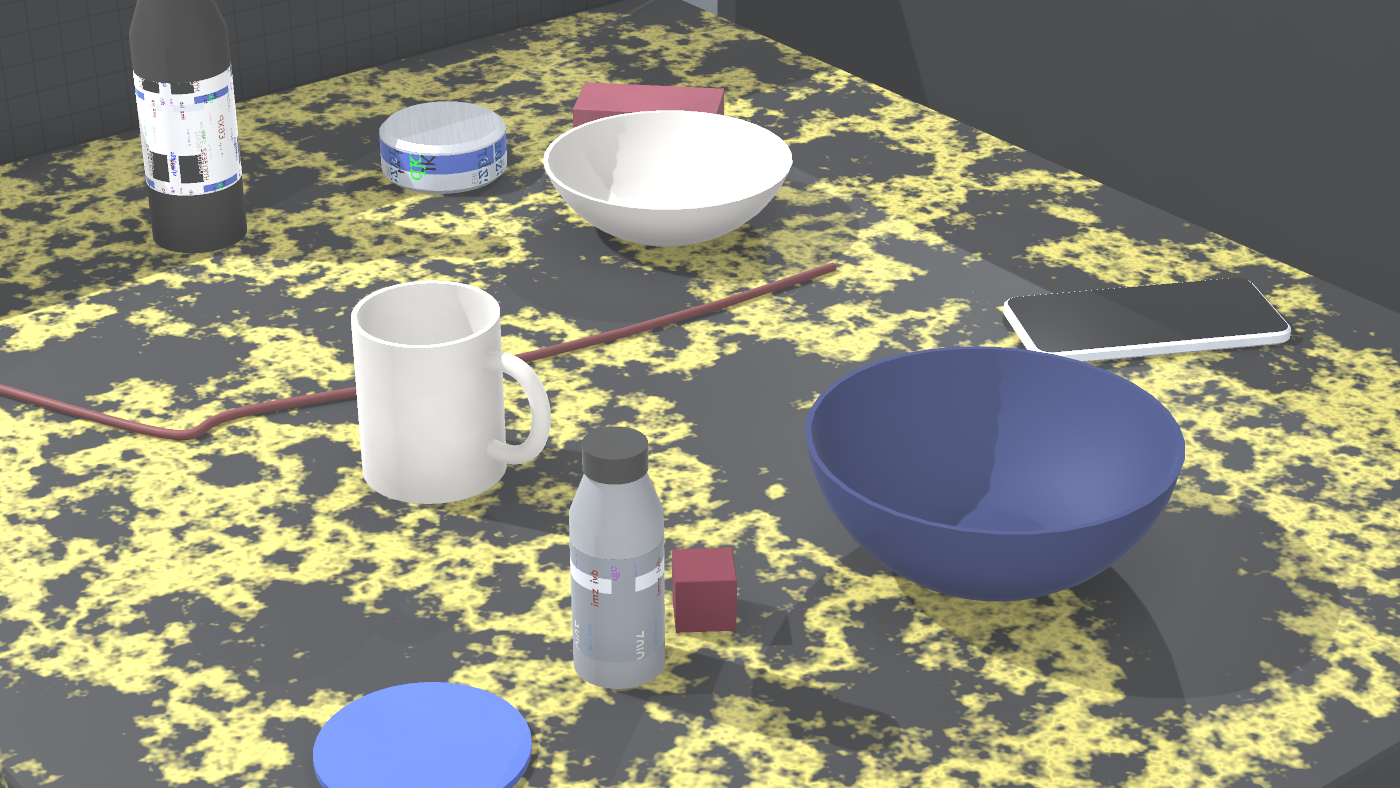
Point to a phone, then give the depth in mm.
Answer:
[1147, 320], 1458 mm

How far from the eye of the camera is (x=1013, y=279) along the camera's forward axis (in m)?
1.525

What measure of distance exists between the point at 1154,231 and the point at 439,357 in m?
0.549

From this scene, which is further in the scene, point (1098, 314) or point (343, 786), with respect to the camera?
point (1098, 314)

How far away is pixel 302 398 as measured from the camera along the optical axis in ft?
4.530

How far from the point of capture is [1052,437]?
1288 millimetres

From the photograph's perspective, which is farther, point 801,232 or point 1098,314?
point 801,232

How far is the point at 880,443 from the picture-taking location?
128.1 centimetres

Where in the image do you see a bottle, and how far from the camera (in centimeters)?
(617, 563), 111.2 centimeters

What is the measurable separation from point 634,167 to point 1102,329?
35.7cm

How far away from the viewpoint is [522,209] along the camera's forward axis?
1.616 metres

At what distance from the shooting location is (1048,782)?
42.69 inches

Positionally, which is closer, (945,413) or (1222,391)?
(945,413)

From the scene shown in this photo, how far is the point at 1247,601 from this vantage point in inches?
47.63

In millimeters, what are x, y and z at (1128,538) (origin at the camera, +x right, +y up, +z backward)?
(203, -68, -1164)

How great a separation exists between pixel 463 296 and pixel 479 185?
343 mm

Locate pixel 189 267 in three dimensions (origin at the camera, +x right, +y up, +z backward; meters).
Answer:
(-0.320, 0.079, -1.540)

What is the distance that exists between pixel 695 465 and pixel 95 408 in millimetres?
343

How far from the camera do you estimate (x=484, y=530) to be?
126.8cm
